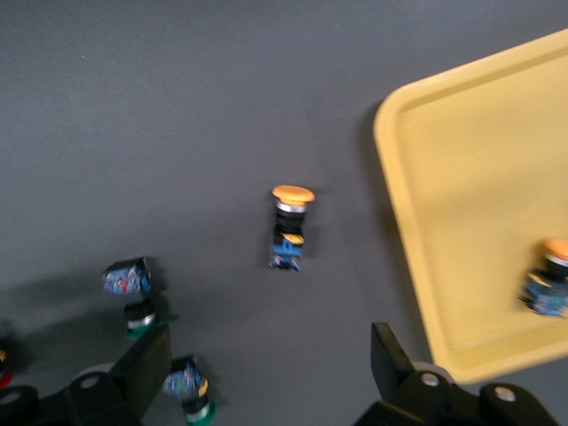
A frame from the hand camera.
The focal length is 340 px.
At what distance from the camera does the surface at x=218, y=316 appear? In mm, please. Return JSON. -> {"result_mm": 393}
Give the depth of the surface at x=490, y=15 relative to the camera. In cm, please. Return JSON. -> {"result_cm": 30.6}
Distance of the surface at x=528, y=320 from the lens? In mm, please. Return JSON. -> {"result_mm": 399}
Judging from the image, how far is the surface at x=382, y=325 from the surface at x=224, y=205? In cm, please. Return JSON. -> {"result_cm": 24.2}
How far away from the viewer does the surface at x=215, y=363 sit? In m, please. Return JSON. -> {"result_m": 0.413}
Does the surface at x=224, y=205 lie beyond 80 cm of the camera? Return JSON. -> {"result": false}
